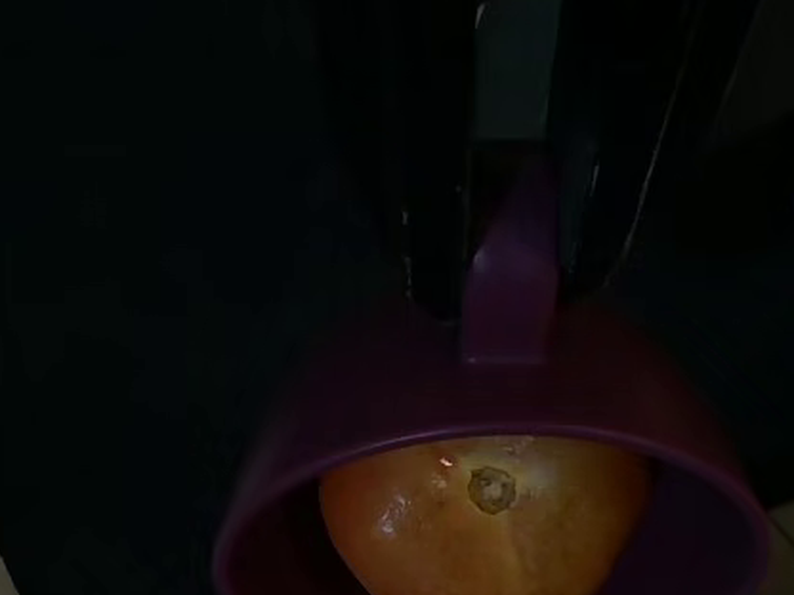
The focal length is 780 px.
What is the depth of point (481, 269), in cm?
8.7
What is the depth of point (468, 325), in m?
0.094
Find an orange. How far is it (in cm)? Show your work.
Location: (483, 534)
Edges: (336, 550), (637, 527)
Span in pixels = √((637 − 336)² + (550 − 527)²) = 302 px
True span ≈ 5.7 cm
Distance = focal length × true span ÷ span in pixels = 780 × 5.7 ÷ 302 = 14.7 cm
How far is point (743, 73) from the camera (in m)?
0.069
